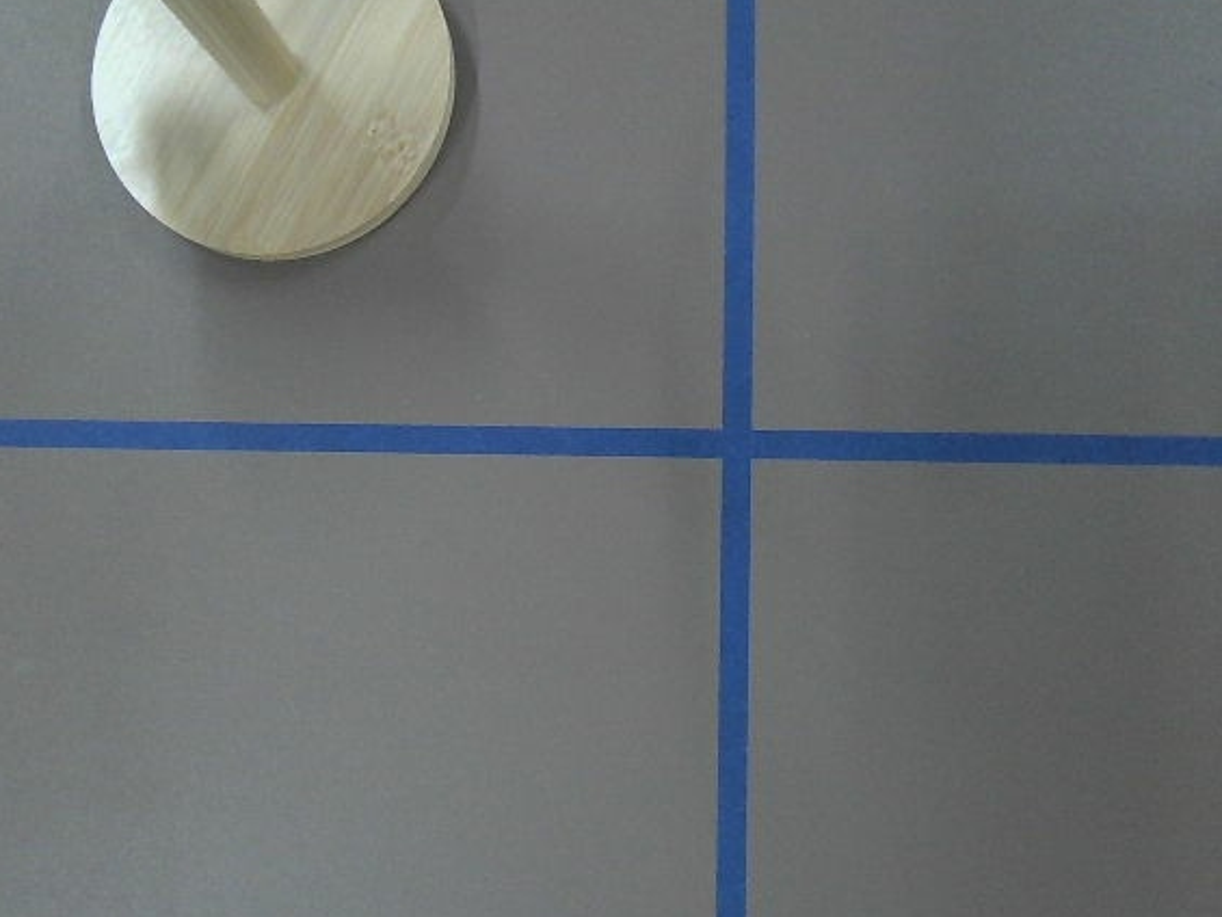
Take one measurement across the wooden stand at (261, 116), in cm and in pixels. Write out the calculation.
Real span ≈ 12.6 cm
Edge pixels: (96, 116), (448, 116)
Span in pixels = 448 − 96 = 352 px
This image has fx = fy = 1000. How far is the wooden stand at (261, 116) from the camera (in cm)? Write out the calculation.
Depth = focal length × real span ÷ span in pixels = 1000 × 12.6 ÷ 352 = 35.8 cm
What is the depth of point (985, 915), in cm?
33.9
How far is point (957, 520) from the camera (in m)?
0.343
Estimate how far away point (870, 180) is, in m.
0.348
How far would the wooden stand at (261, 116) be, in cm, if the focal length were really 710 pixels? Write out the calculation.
Depth = focal length × real span ÷ span in pixels = 710 × 12.6 ÷ 352 = 25.4 cm
